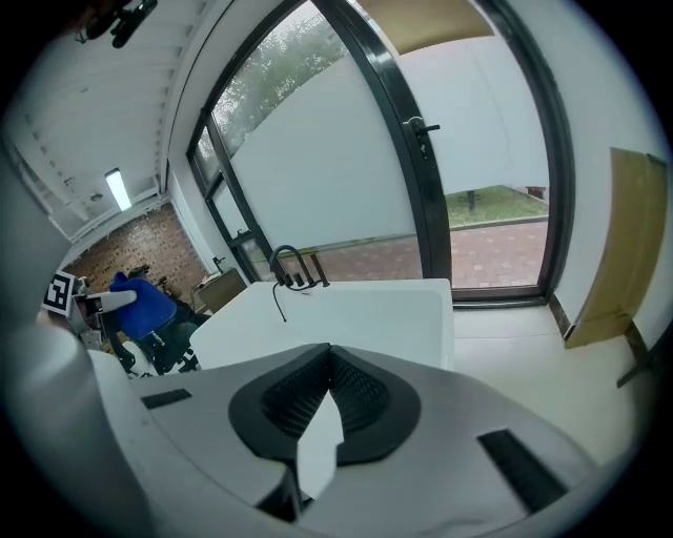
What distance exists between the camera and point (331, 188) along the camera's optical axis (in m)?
1.02

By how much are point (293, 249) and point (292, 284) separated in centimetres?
28.8

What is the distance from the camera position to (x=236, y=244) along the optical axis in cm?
204.2

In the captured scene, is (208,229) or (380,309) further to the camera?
(208,229)

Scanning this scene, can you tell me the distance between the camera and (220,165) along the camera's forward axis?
1271mm

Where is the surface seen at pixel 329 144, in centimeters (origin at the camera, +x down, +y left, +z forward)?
(-79.2, 3.5, 84.7)

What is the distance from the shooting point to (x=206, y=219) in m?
1.85

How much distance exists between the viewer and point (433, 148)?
0.61 m

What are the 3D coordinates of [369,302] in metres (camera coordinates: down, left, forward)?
(0.145, -0.153, 0.685)

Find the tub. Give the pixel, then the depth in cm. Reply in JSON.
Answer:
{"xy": [358, 310], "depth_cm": 74.2}

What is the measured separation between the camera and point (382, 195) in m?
0.90

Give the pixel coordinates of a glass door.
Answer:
[473,159]

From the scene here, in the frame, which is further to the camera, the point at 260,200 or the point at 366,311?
the point at 260,200

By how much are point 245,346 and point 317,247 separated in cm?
102.0

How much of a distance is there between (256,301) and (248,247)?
1239 mm

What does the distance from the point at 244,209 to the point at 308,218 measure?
81.9 centimetres

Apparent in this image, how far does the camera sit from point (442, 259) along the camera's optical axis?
0.89 m

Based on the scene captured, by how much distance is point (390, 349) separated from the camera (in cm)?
71.8

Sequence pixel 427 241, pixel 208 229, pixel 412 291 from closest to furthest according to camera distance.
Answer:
pixel 412 291
pixel 427 241
pixel 208 229
